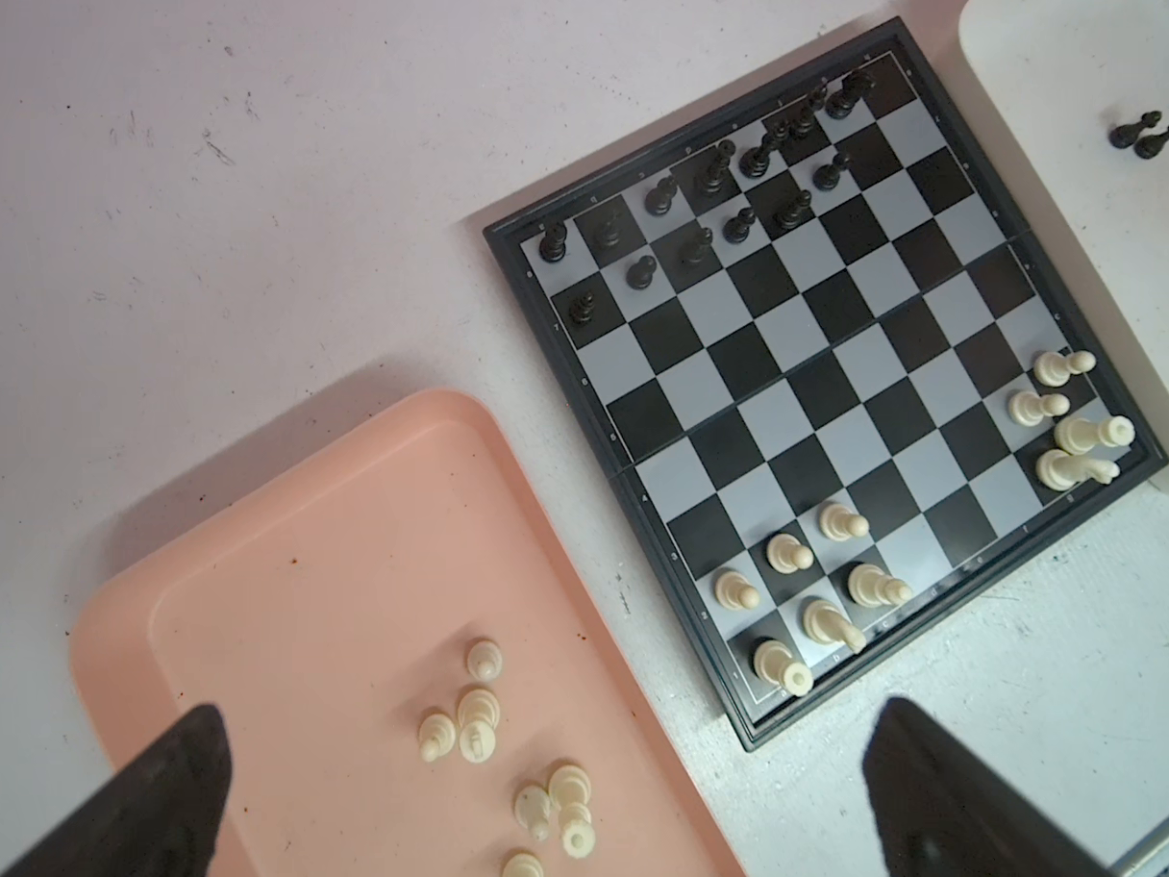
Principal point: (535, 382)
Query: Assuming the axes x right, y down, z forward, what is the location of the black pawn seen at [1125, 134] in cm relative to the camera?
Result: [32.1, -12.7, 35.4]
